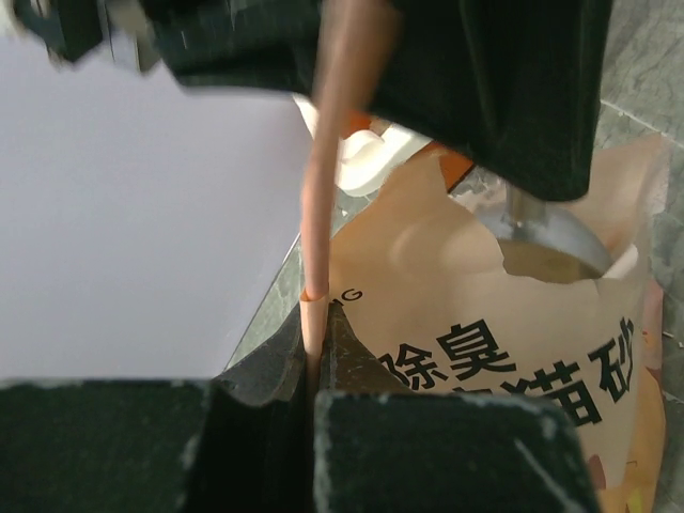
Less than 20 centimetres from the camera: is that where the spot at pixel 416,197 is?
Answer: Yes.
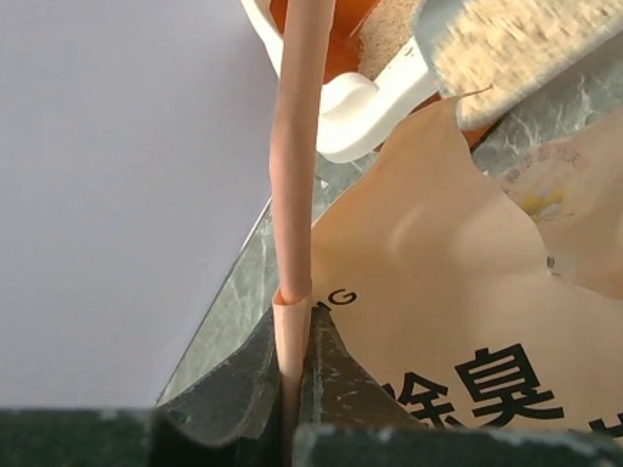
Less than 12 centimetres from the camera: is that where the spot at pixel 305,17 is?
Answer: Yes.
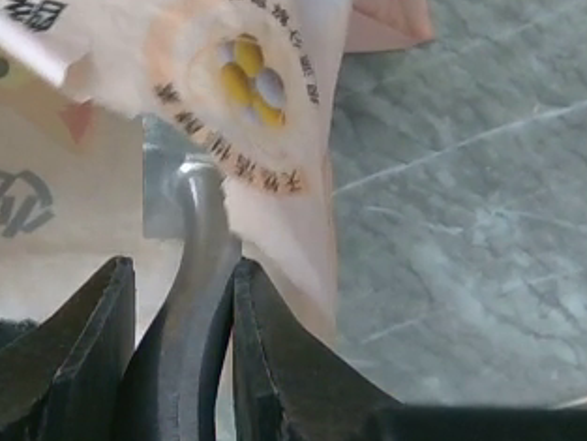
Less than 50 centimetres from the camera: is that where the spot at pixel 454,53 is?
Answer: Yes.
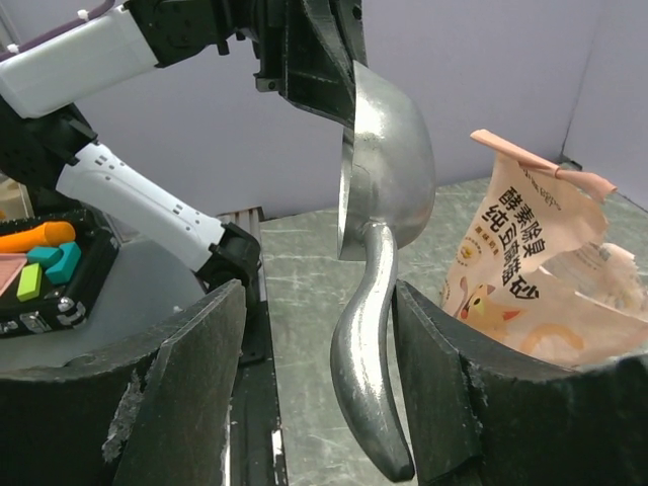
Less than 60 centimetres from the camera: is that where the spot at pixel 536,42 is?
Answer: No.
